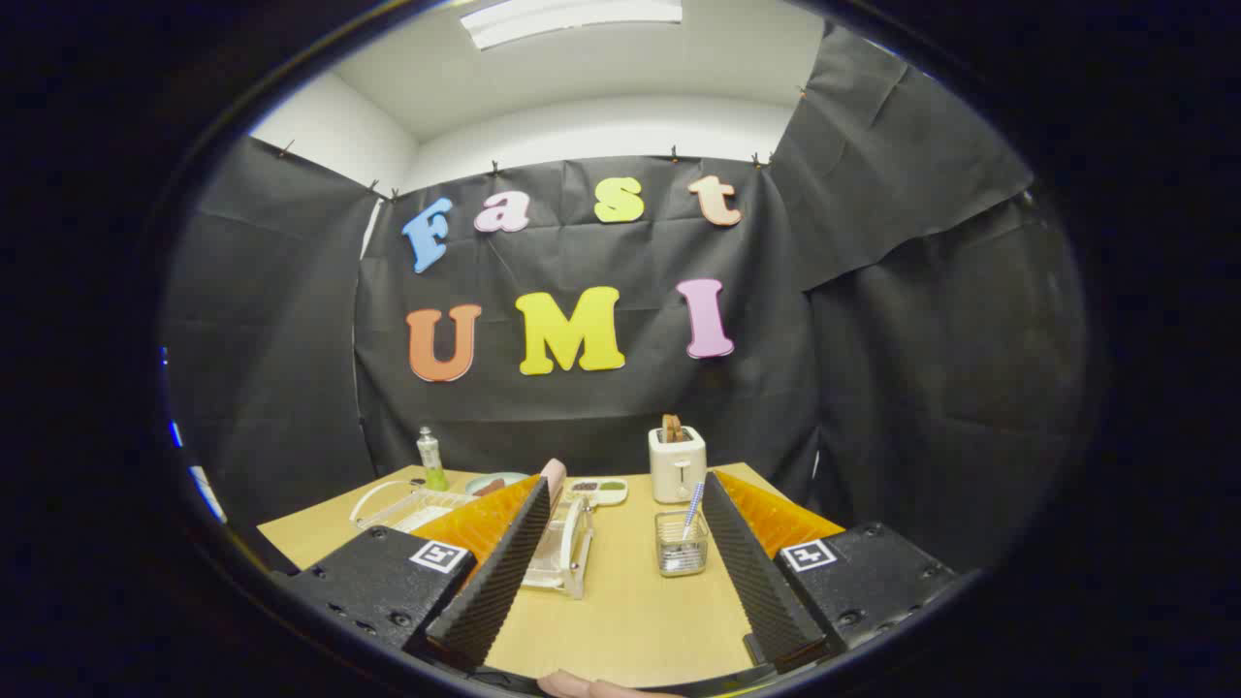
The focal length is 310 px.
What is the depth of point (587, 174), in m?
1.075
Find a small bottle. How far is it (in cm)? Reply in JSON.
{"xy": [430, 457], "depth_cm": 68.2}
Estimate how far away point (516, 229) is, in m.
1.032
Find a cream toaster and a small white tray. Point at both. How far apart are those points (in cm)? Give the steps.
Cream toaster: pixel (678, 464), depth ~ 64.3 cm
Small white tray: pixel (599, 491), depth ~ 73.2 cm
Offset across the image ~ 22.0 cm
Depth offset = 73.2 - 64.3 = 8.9 cm
Straight-line distance = sqrt(offset across the image**2 + depth offset**2) = sqrt(22.0**2 + 8.9**2) = 23.7 cm
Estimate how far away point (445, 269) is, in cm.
100.1
